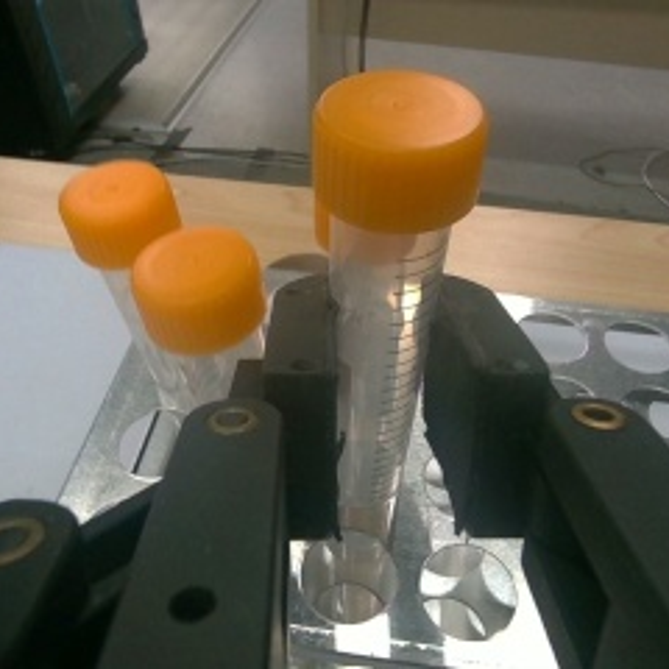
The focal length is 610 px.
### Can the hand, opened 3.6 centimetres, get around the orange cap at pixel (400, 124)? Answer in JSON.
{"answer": true}

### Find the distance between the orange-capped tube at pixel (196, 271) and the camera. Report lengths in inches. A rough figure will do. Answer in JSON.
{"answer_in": 4}

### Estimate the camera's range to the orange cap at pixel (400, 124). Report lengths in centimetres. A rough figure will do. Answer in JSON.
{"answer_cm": 6}

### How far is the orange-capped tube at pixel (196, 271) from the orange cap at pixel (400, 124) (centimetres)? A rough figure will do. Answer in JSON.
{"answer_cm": 4}

